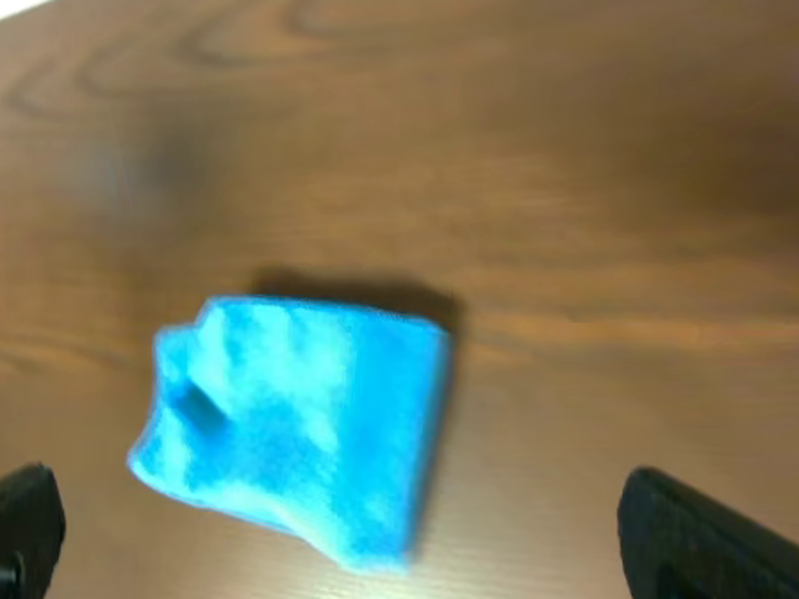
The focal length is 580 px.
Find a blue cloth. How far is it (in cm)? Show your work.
Position in the image: (288, 435)
Edge pixels: (266, 525), (310, 301)
Apparent size = sqrt((310 - 266)^2 + (525 - 301)^2) = 228 px
Physical size: about 11.4 cm
Depth = focal length * physical size / apparent size = 580 * 11.4 / 228 = 29.0 cm
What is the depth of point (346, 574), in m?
0.302
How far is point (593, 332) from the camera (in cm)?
27.9
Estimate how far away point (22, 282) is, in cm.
46.4
